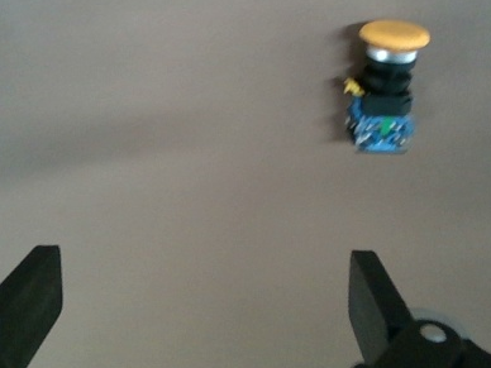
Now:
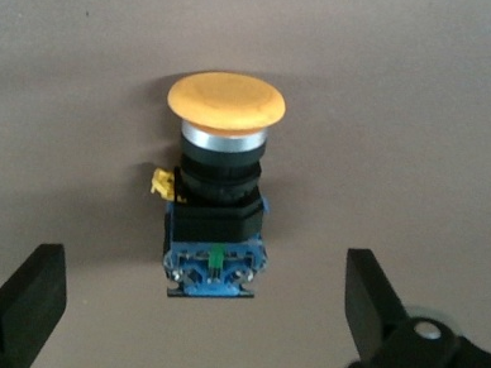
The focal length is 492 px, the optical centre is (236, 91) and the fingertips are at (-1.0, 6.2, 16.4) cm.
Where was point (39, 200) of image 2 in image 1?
[266, 103]
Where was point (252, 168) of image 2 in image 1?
[407, 74]
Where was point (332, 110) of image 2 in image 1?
[458, 39]
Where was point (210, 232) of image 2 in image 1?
[383, 111]
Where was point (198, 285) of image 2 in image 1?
[373, 144]
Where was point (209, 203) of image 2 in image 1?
[382, 94]
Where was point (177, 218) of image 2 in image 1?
[363, 103]
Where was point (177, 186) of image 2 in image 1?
[362, 85]
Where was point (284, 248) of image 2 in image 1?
[423, 125]
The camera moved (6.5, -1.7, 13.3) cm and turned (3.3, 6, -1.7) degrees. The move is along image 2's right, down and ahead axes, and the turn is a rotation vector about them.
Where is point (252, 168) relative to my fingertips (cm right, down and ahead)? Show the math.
Match in image 1: (407, 74)
Lens distortion: small
With the camera's turn undone = (407, 74) rotated by (-3.3, -6, 1.7) degrees = (351, 107)
Disparity in x = 351 - 252 = 99 px
Pixels from centre = 351 - 236 = 115 px
Depth = (focal length * move right - pixels from centre * move ahead) / disparity = (492 * 6.5 - 115 * 13.3) / 99 = (3198 - 1529.5) / 99 = 1668.5 / 99 = 16.9 cm
Right of the camera = (x - centre x) * depth / focal length = (252 - 236) * 16.9 / 492 = 0.5 cm
Down from the camera = (y - centre y) * depth / focal length = (168 - 91) * 16.9 / 492 = 2.6 cm
Offset = (right, down, depth) - fingertips = (0.5, 2.6, 16.9) - (-1.0, 6.2, 16.4) = (1.5, -3.6, 0.5) cm
Between the fingers? no
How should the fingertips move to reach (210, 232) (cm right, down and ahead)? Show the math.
Match in image 1: (383, 111)
Lens distortion: small
With the camera's turn undone = (383, 111) rotated by (-3.3, -6, 1.7) degrees = (328, 142)
Disparity in x = 328 - 210 = 118 px
Pixels from centre = 328 - 236 = 92 px
Depth = (focal length * move right - pixels from centre * move ahead) / disparity = (492 * 6.5 - 92 * 13.3) / 118 = (3198 - 1223.6) / 118 = 1974.4 / 118 = 16.7 cm
Right of the camera = (x - centre x) * depth / focal length = (210 - 236) * 16.7 / 492 = -0.9 cm
Down from the camera = (y - centre y) * depth / focal length = (232 - 91) * 16.7 / 492 = 4.8 cm
Offset = (right, down, depth) - fingertips = (-0.9, 4.8, 16.7) - (-1.0, 6.2, 16.4) = (0.1, -1.4, 0.3) cm
Between the fingers? maybe
